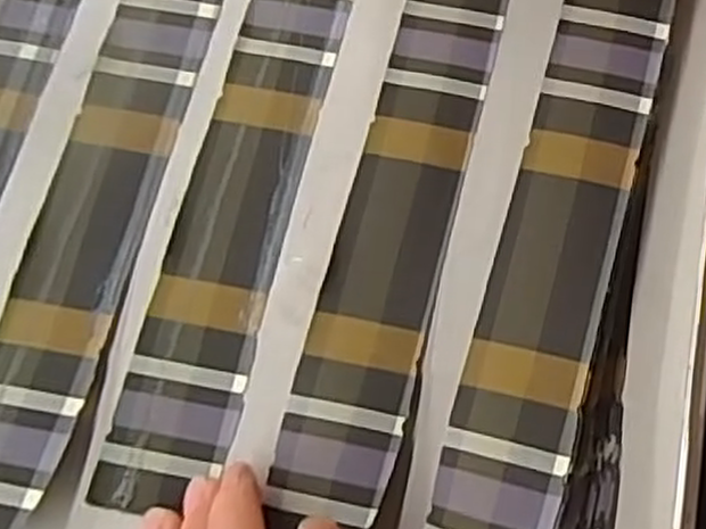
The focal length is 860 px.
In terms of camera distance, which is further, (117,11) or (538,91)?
(117,11)

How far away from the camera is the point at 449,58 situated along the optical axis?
0.289 meters

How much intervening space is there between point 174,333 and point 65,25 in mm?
118

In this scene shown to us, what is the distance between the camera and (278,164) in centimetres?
29.4

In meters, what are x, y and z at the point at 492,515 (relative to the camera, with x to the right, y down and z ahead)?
(0.038, 0.067, 0.235)

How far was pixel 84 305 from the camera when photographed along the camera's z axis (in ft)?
0.967

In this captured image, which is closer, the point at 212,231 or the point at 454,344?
the point at 454,344

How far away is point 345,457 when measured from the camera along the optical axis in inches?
10.31

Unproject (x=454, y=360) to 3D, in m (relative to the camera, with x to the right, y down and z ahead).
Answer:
(0.031, 0.028, 0.256)

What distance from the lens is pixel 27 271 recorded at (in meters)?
0.302

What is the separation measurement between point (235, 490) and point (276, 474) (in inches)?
0.79

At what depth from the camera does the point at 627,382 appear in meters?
0.252

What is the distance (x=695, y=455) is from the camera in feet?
0.798

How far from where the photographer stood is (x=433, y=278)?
0.902 ft

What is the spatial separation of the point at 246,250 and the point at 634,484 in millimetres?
140

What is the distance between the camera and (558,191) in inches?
10.02

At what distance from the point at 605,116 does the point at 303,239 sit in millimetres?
104

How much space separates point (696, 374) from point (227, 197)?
0.159m

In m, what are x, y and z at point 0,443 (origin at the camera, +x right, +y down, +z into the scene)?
(-0.099, 0.051, 0.286)

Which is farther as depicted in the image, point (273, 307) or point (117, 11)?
point (117, 11)

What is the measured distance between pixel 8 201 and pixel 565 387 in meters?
0.190
